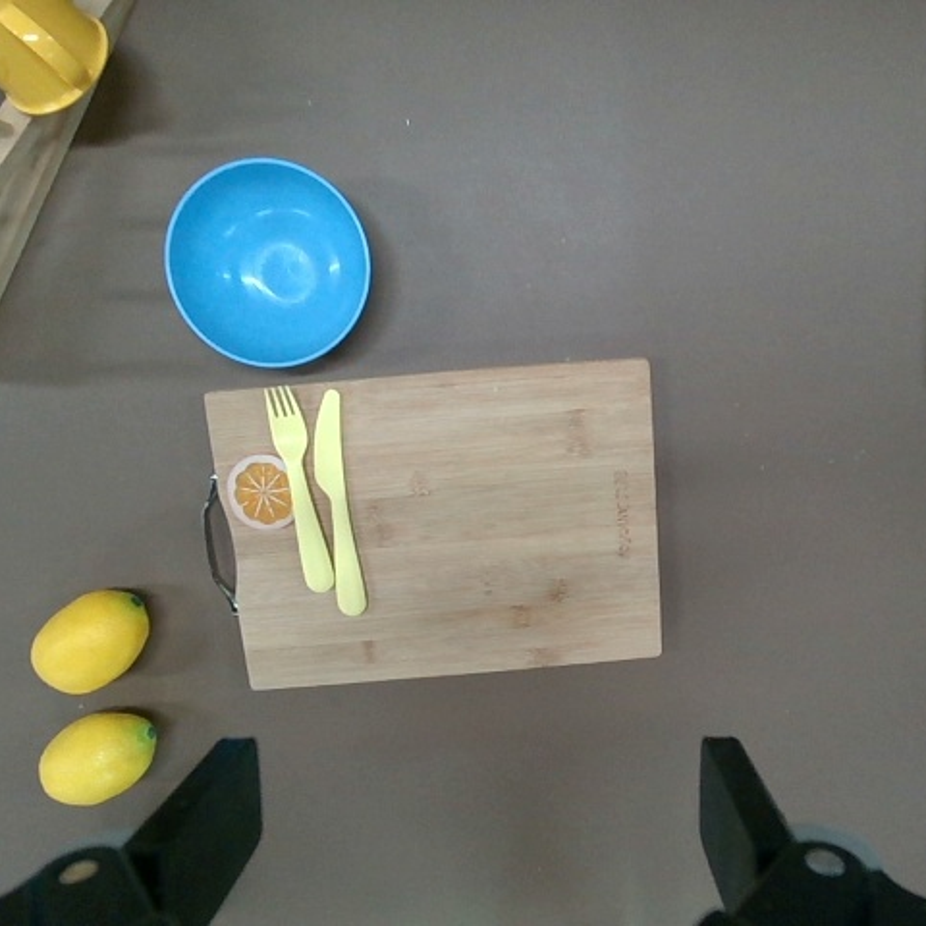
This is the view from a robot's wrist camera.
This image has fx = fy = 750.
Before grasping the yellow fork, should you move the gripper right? No.
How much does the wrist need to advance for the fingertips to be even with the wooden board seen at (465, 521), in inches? 16.1
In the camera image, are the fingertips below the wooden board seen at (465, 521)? Yes.
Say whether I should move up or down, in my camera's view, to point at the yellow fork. up
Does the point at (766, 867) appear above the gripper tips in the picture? No.
